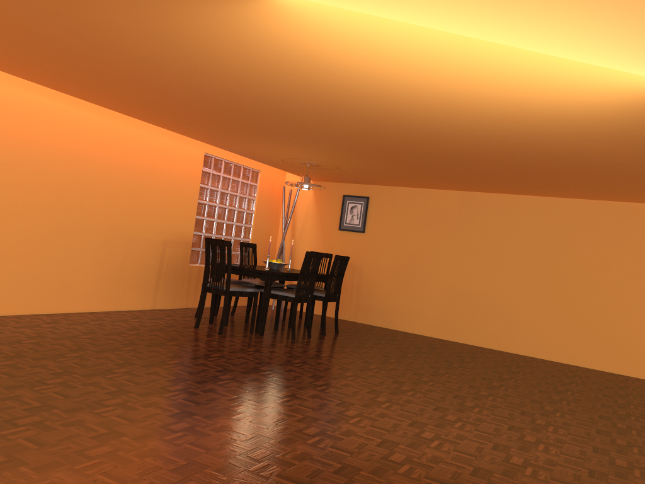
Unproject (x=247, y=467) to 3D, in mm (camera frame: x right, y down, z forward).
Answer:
(-274, 829, 2052)

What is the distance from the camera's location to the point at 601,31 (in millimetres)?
1945

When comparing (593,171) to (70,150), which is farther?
(70,150)

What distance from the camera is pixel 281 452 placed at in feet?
7.40

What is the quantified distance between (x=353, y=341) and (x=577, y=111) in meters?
3.14

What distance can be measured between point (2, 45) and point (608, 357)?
18.8 ft

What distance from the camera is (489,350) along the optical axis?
5.97 metres

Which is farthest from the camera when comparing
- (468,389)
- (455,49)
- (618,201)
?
(618,201)

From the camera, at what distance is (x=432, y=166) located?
5084 millimetres

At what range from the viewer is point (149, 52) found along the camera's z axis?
286 cm

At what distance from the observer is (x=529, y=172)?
473 centimetres

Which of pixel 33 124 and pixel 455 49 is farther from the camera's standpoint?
pixel 33 124

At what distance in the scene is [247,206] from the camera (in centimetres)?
690

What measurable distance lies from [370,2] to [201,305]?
138 inches

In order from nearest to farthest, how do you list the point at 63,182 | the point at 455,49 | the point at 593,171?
the point at 455,49
the point at 593,171
the point at 63,182

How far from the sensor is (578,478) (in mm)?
2409

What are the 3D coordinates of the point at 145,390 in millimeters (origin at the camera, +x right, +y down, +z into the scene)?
(-902, 757, 2850)

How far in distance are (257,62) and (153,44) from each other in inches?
20.1

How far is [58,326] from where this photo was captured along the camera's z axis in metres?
4.20

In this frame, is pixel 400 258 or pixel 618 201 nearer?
pixel 618 201

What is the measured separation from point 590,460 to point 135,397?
2207 mm

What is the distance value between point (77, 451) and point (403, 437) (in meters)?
1.44

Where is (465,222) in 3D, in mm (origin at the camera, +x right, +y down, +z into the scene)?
(1635, -219, 6372)
